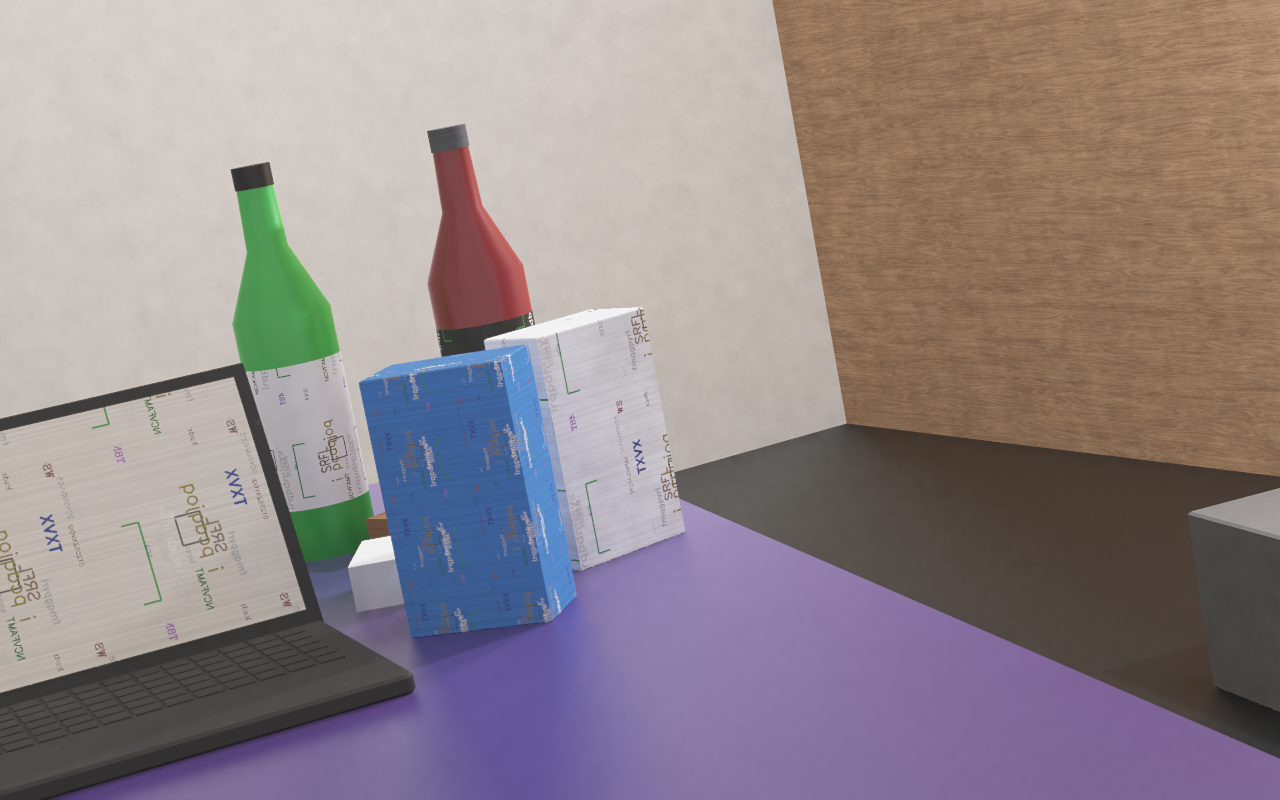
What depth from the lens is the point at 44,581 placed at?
5.037 ft

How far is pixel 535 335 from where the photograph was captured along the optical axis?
1621 millimetres

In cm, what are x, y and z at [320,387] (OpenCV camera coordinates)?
(-24.1, -0.9, 182.4)

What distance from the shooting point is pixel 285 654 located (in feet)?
4.914

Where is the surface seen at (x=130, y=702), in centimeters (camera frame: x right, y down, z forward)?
(-30.5, 18.1, 145.0)

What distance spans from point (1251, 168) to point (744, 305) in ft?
5.475

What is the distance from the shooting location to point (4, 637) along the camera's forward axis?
1517mm

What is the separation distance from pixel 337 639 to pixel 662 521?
269 millimetres

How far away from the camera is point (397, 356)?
552.0 cm

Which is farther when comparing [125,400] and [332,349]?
[332,349]

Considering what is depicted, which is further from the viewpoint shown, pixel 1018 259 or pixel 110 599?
pixel 1018 259

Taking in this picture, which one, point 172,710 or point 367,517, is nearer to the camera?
point 172,710

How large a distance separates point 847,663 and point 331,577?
22.89 inches

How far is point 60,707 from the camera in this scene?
1471mm

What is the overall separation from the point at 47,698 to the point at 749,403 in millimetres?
4489

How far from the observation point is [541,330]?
164.2 centimetres

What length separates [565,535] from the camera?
1.636 meters
